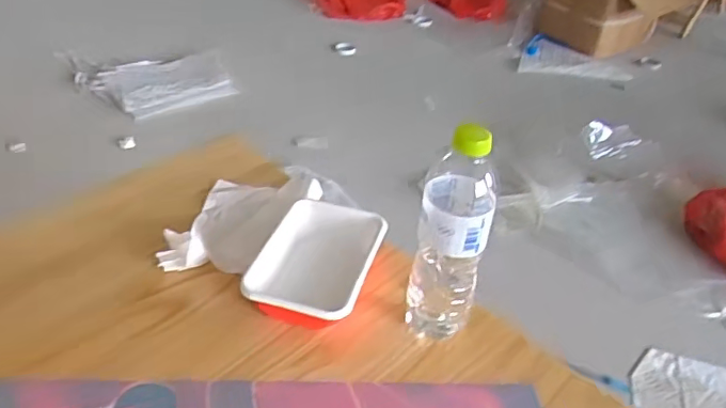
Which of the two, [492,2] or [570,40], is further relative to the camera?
[492,2]

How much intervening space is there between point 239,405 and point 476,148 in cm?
30.5

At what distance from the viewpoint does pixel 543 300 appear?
1.54 meters

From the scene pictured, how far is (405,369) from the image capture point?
1.908 ft

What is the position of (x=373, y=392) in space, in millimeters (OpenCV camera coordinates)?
(9, 173, 554)

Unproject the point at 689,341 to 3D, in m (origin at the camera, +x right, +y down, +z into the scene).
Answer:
(0.673, 0.283, 1.243)

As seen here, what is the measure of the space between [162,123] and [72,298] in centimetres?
121.5

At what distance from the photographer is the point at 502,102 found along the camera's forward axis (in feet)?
7.02

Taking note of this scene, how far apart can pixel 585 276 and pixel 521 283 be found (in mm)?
209

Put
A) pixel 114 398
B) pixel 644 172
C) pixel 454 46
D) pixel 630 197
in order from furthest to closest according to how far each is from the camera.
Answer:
pixel 454 46
pixel 644 172
pixel 630 197
pixel 114 398

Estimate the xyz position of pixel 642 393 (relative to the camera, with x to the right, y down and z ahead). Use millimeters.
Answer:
(529, 359, 1141)

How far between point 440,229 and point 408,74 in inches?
76.07

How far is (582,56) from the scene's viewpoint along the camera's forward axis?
199.0cm

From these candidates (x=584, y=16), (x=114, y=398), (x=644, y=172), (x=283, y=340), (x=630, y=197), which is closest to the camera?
(x=114, y=398)

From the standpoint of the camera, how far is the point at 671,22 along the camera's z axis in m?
1.98

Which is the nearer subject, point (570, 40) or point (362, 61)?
point (570, 40)

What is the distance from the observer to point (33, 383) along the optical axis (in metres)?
0.55

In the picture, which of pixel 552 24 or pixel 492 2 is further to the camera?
pixel 492 2

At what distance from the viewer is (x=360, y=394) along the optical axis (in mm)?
552

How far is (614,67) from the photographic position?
1937 millimetres

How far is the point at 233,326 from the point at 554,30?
72.59 inches

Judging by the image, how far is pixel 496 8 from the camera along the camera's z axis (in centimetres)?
234.2

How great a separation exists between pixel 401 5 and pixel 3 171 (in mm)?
1480
